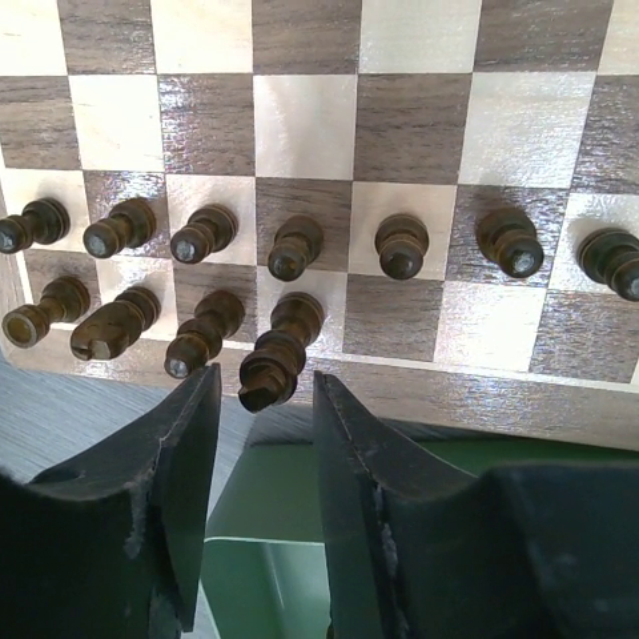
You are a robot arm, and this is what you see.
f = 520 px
Looking at the image, is the chessboard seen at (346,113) situated on the gripper's left or right? right
Along the gripper's forward direction, how far do the fingertips have left to the chessboard? 6.0 cm
